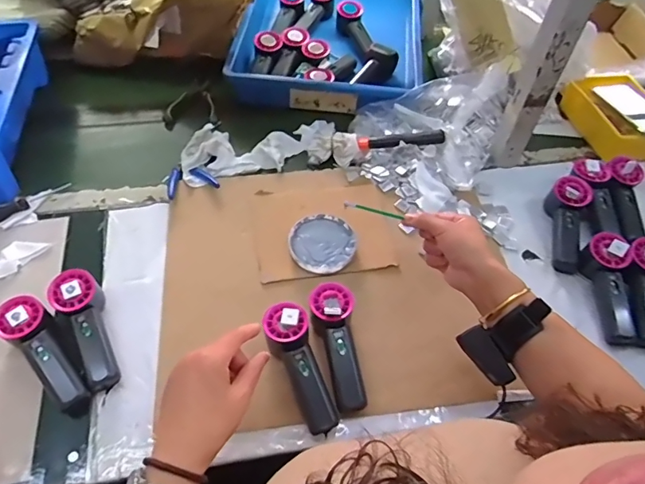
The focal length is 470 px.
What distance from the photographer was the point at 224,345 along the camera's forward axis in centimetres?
44.6

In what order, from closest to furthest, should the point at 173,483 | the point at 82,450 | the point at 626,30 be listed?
the point at 173,483 → the point at 82,450 → the point at 626,30

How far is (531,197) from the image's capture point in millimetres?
804

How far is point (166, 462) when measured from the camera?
0.383 m

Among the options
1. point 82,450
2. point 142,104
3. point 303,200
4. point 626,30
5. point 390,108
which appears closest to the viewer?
point 82,450

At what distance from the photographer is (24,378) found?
58.5 cm

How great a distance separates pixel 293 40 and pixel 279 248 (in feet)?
1.650

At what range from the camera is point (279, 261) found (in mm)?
697

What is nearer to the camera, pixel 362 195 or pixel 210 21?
pixel 362 195

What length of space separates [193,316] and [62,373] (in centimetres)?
16.8

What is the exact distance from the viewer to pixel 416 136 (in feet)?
2.655

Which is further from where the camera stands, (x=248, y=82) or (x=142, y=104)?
(x=142, y=104)

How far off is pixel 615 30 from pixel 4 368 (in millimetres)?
1407

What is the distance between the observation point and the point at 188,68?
98.9cm

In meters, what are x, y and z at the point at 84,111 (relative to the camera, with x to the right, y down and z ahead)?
(-0.512, -0.280, 1.005)

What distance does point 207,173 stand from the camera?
0.791 m

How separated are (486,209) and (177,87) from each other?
67.4cm

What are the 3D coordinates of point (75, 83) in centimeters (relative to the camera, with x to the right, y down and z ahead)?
(-53.0, -34.1, 100.0)

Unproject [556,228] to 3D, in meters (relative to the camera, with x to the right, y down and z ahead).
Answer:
(0.366, -0.021, 0.730)

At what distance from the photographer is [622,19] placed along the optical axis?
3.609 ft

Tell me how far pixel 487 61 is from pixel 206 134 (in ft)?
1.730

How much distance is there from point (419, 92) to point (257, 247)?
41.8 cm

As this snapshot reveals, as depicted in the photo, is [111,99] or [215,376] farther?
[111,99]
